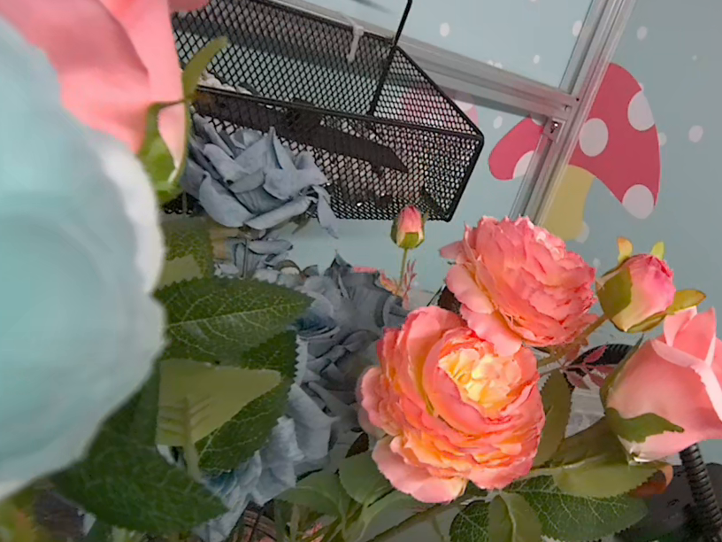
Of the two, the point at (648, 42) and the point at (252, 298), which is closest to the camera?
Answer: point at (252, 298)
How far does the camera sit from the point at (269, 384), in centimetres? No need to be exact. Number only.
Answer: 19
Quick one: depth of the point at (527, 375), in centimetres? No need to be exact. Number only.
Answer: 22
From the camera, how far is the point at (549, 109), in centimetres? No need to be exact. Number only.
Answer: 78
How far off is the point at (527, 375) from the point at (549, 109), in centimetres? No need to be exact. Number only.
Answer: 64
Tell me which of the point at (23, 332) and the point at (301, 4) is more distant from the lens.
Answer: point at (301, 4)
